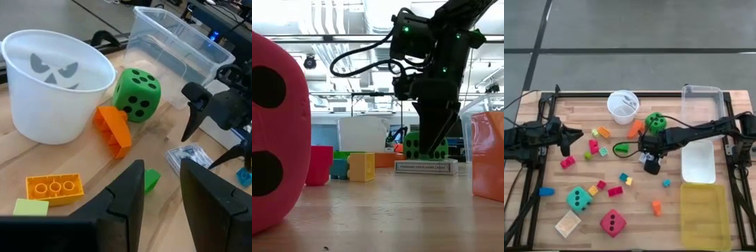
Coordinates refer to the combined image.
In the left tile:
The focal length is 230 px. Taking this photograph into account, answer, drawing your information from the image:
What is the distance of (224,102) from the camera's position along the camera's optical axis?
1.050ft

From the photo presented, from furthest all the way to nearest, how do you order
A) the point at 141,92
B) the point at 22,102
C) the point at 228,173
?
the point at 228,173, the point at 141,92, the point at 22,102

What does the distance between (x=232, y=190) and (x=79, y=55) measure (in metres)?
0.357

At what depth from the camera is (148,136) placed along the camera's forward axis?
1.489 feet

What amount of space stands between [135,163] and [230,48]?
47.44 inches

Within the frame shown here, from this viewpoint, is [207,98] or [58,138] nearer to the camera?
[58,138]

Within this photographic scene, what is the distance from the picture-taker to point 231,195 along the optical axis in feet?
0.217

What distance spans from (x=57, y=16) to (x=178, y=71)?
2956 millimetres

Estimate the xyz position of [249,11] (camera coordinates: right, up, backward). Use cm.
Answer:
(67.0, 62.2, -117.7)

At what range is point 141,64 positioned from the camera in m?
0.578

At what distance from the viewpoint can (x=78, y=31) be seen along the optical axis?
286.6 cm

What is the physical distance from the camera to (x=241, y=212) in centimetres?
5.6

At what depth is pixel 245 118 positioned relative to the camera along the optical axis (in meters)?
0.323

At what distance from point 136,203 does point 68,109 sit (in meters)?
0.244

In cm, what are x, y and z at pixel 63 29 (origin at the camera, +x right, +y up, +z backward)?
(-74.7, 116.4, -278.6)

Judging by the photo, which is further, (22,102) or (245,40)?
(245,40)

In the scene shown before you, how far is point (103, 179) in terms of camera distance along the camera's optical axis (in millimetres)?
341
